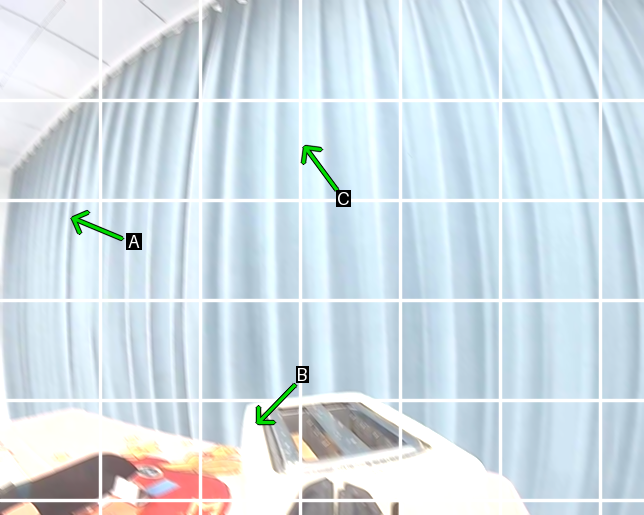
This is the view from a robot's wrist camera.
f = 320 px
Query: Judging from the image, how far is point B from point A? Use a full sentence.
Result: Taking depth into account, point B and point A are 2291 millimetres apart.
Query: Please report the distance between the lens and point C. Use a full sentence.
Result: Seen from the camera, point C lies at a depth of 1204 millimetres.
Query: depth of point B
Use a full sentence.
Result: The range from the camera to point B is 248 millimetres.
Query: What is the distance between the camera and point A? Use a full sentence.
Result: Along the camera's viewing axis, point A is 1837 millimetres out.
